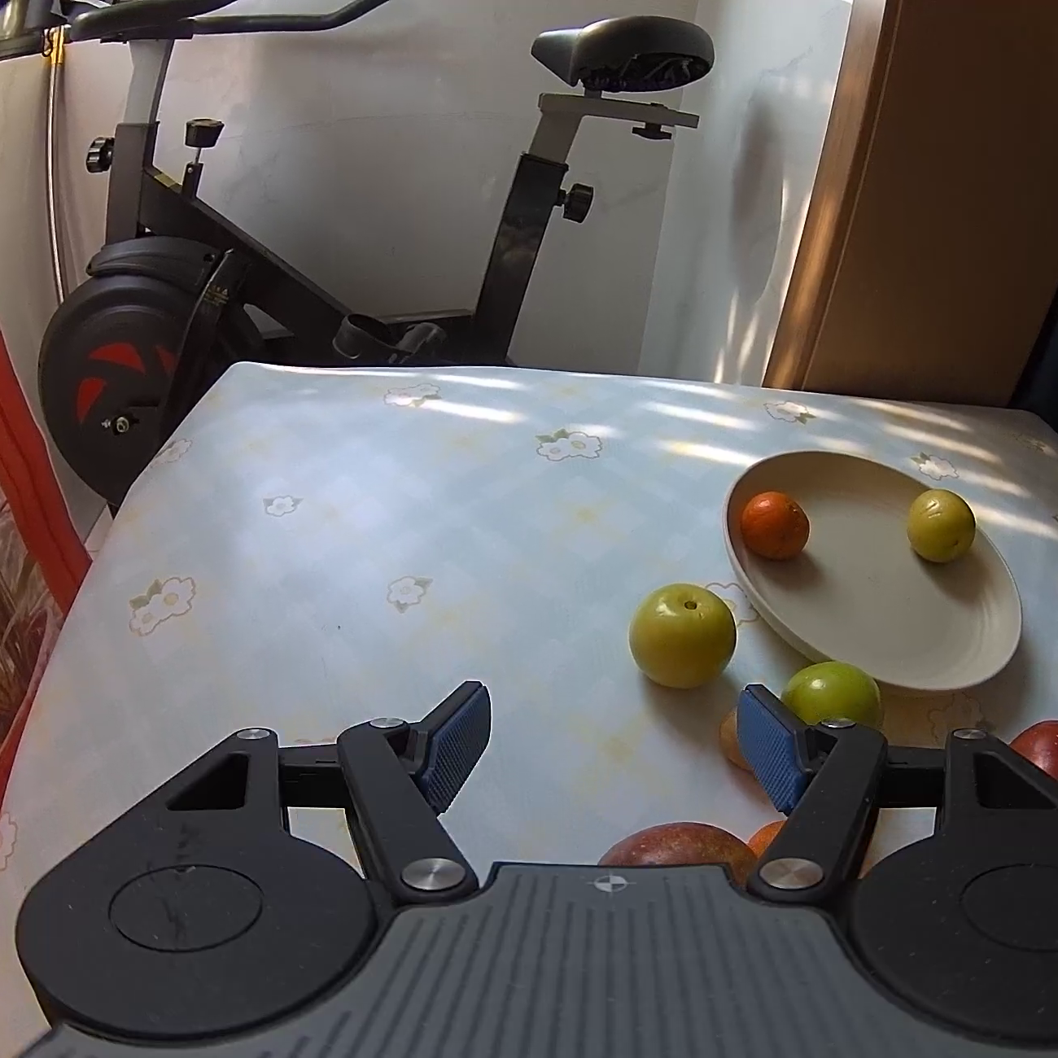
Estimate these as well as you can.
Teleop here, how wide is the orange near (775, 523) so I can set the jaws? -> 0.040 m
